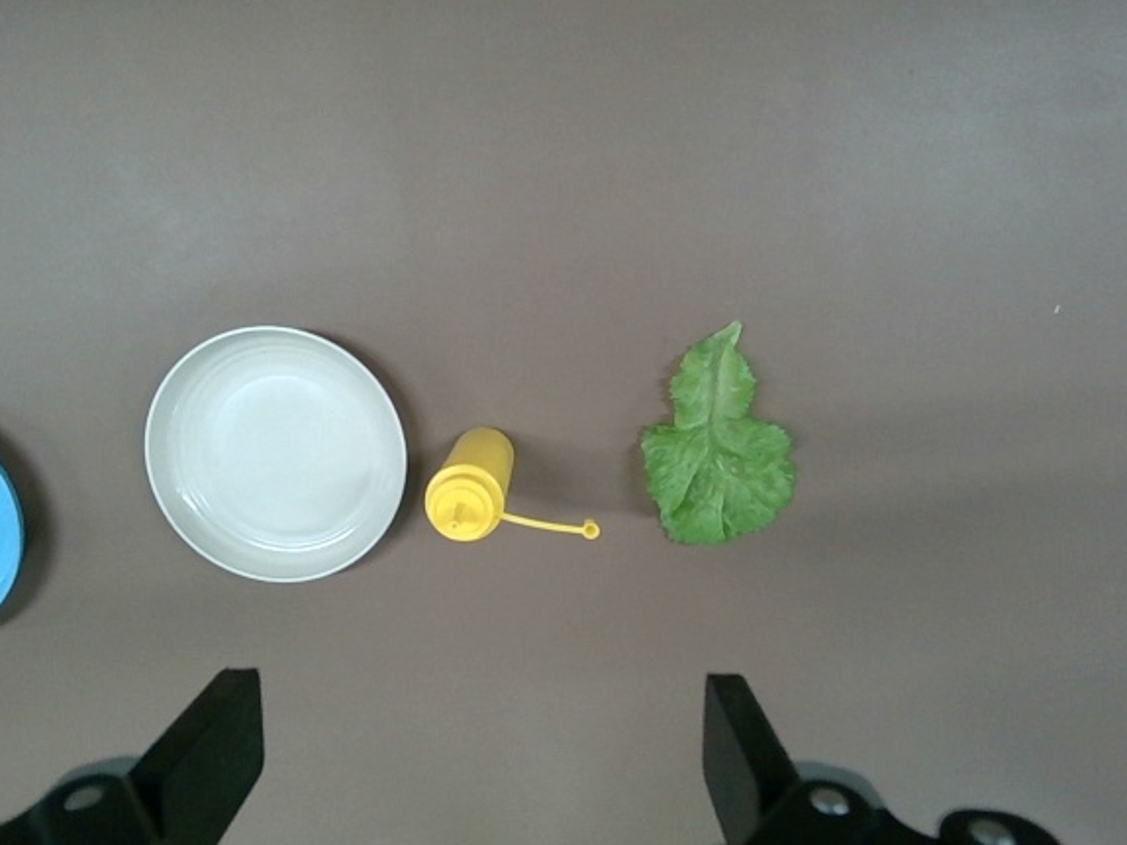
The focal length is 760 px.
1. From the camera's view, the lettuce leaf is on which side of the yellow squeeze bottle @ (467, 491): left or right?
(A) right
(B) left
(A) right
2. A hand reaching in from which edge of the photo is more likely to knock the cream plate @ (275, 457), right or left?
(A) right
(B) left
(B) left
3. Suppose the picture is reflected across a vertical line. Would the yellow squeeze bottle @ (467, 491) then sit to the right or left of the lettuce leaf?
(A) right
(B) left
(A) right
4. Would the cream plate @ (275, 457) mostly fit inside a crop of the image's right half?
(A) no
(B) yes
(A) no
